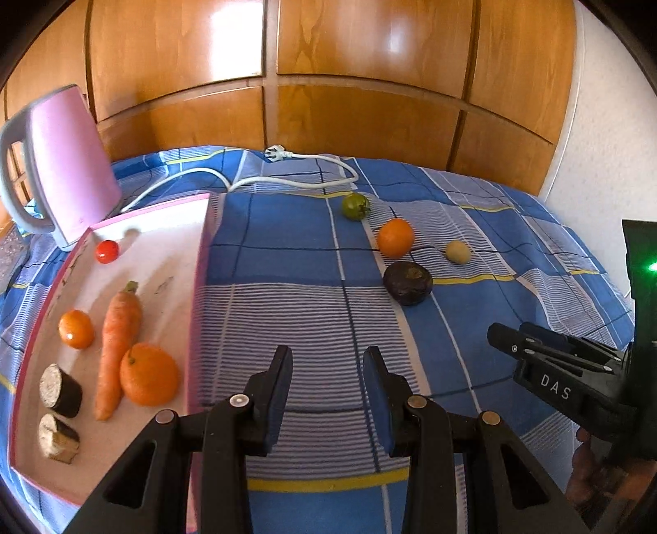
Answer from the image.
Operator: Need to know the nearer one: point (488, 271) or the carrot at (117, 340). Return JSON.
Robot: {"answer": "carrot at (117, 340)"}
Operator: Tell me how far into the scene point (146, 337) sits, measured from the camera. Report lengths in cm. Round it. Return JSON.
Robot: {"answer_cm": 15}
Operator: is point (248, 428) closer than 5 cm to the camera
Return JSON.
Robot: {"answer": false}
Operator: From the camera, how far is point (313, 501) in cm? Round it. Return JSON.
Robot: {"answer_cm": 10}
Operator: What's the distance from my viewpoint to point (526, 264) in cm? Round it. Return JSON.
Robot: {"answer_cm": 24}
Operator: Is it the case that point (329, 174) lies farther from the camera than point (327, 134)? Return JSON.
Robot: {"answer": false}
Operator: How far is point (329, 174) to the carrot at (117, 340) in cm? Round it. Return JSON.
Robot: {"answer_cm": 33}
